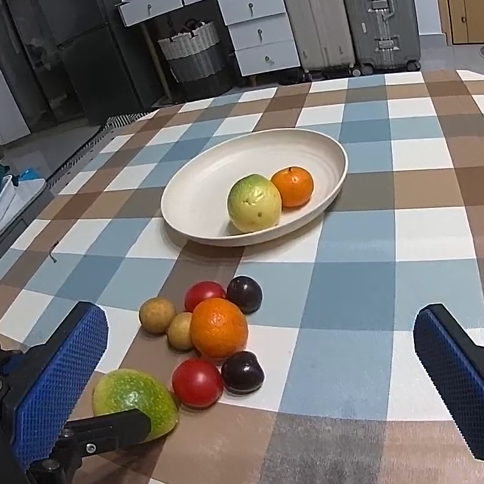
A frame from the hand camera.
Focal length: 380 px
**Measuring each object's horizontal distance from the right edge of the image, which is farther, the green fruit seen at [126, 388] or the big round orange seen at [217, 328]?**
the green fruit

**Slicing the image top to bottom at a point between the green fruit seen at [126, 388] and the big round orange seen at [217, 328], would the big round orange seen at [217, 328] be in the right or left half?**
right

